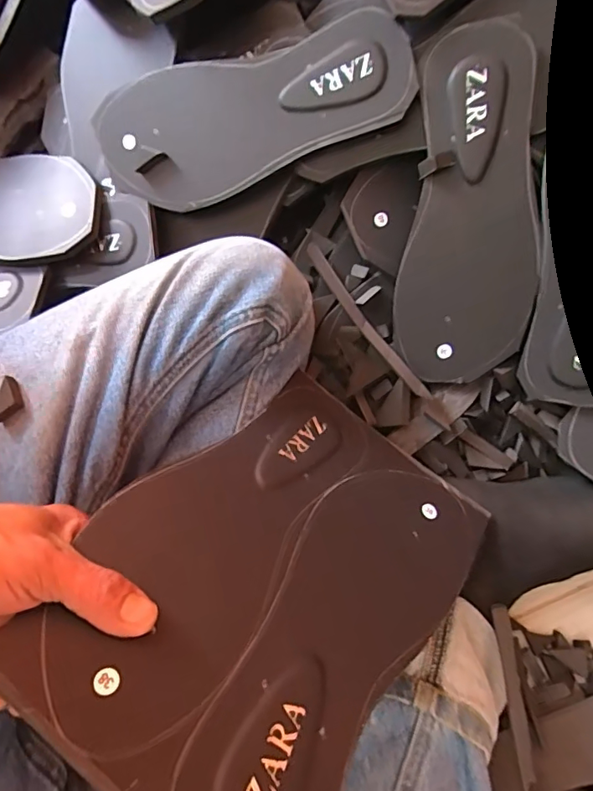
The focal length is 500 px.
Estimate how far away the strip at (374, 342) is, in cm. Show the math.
Edges: (306, 247), (448, 430)
Actual size ≈ 18.7 cm
Size in the image = √((448 - 306)² + (430 - 247)²) = 232 px
Depth = focal length × actual size / size in the image = 500 × 18.7 / 232 = 40.3 cm
